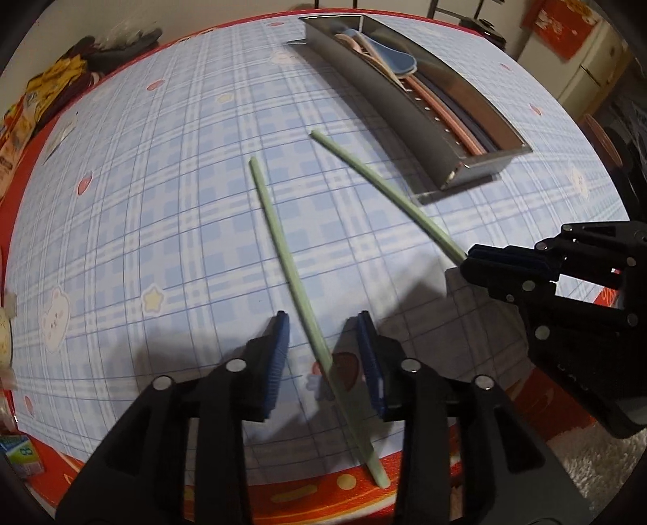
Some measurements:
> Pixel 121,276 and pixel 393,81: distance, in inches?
9.4in
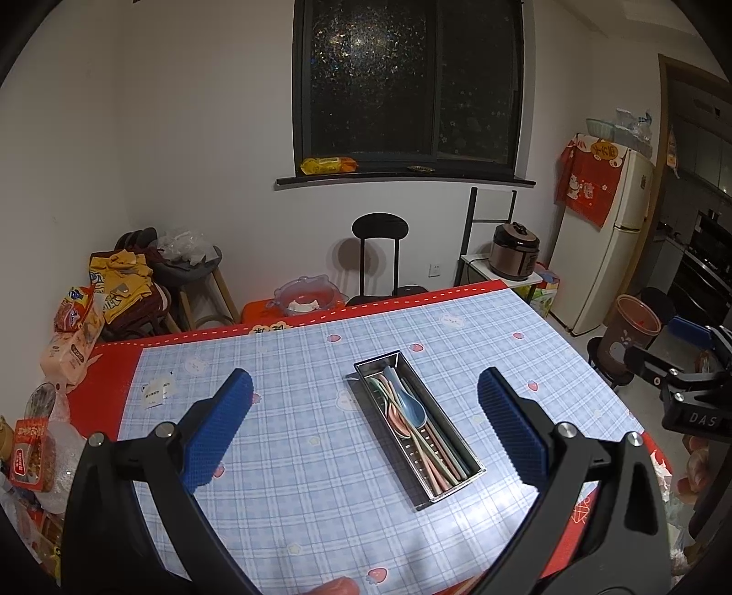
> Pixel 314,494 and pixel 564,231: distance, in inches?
81.7in
